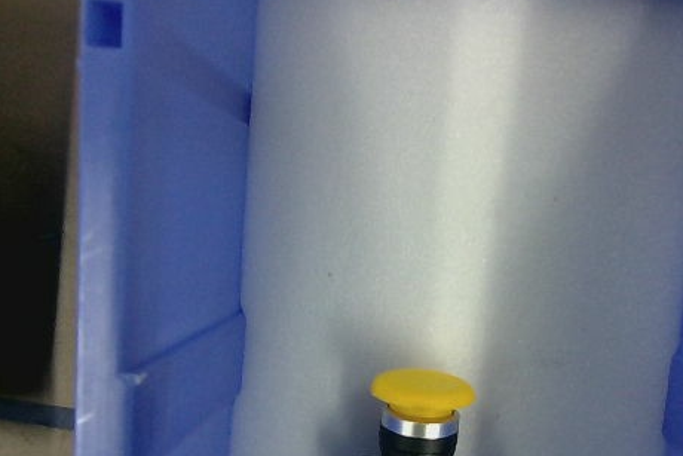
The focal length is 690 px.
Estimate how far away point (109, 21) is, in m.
0.15
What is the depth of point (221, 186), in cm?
23.5
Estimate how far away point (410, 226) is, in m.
0.27
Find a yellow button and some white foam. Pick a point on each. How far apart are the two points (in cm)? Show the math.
Yellow button: at (417, 394), depth ≈ 25.2 cm
White foam: at (480, 138), depth ≈ 26.3 cm
Gap across the image ≈ 9.9 cm
Depth gap = 26.3 - 25.2 = 1.1 cm
Total distance = √(gap across the image² + depth gap²) = √(9.9² + 1.1²) = 10.0 cm
